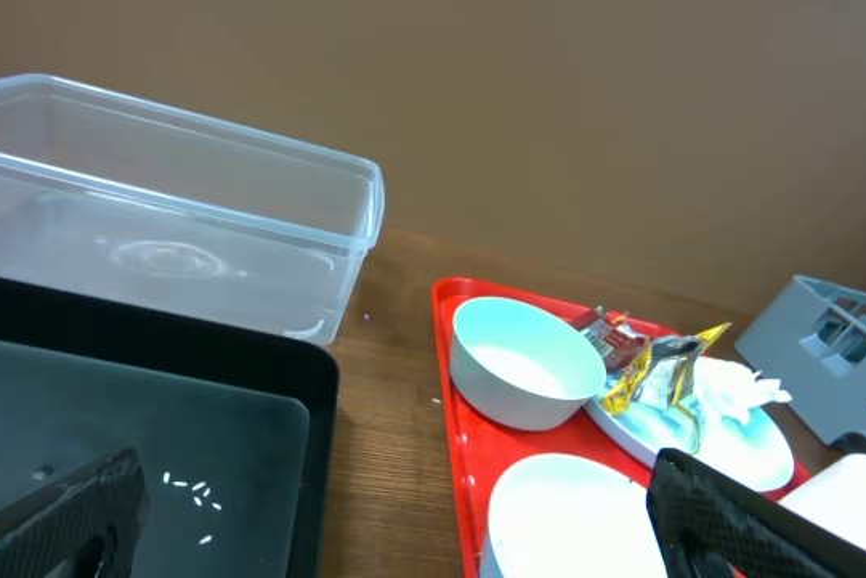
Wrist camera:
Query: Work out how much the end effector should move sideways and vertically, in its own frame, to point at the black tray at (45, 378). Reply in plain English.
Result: The gripper should go 0.203 meters left and 0.103 meters down.
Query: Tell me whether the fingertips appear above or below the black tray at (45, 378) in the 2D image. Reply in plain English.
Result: In the 2D image, the fingertips are below the black tray at (45, 378).
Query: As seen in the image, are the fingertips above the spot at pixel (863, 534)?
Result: Yes.
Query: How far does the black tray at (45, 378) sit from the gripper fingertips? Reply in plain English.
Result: About 0.286 meters.
